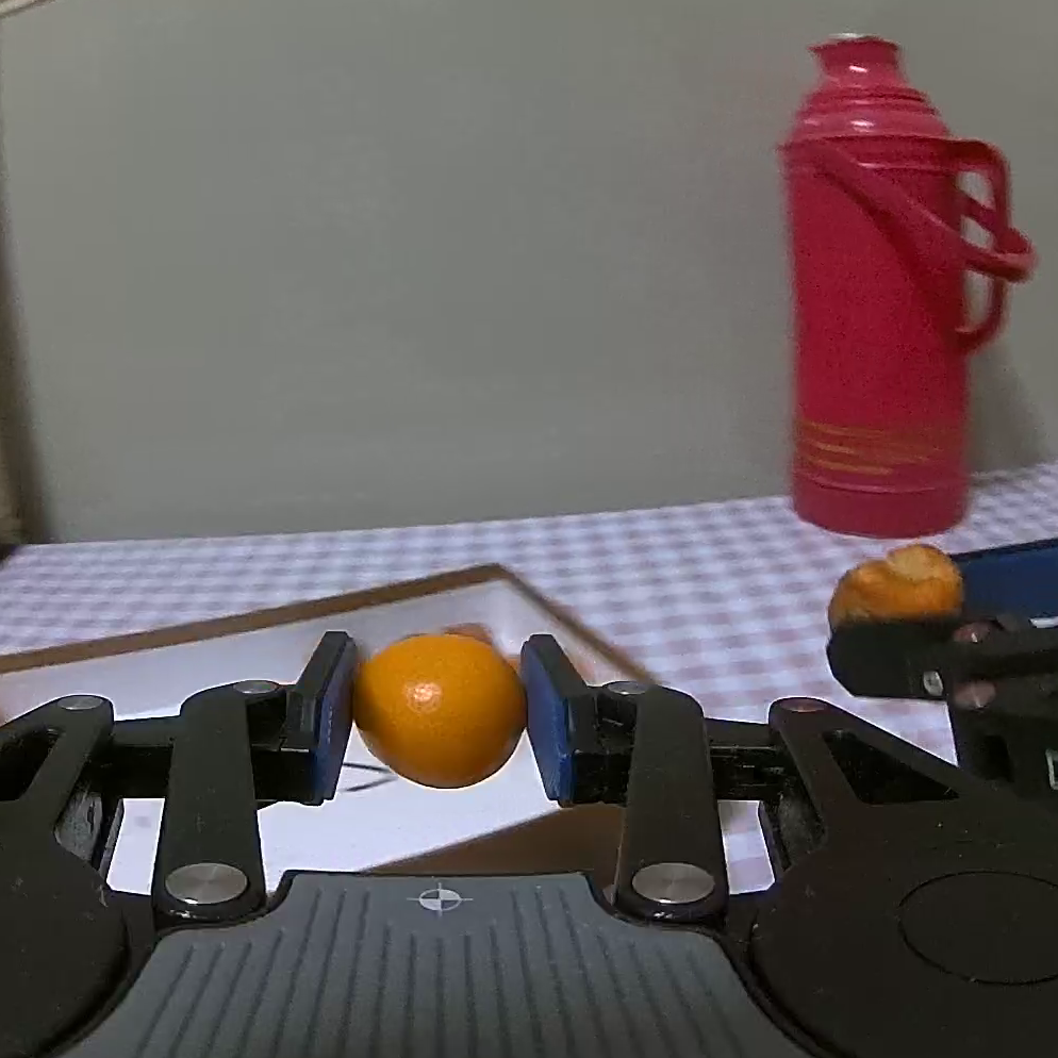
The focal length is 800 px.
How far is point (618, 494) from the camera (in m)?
0.687
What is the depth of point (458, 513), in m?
0.703
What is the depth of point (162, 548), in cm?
65.6
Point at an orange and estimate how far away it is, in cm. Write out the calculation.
Pixel: (437, 704)
Opposite edges: (439, 634), (439, 787)
Apparent span = 787 − 634 = 153 px
Real span ≈ 2.8 cm
Distance from the camera = focal length × real span ÷ apparent span = 800 × 2.8 ÷ 153 = 14.6 cm
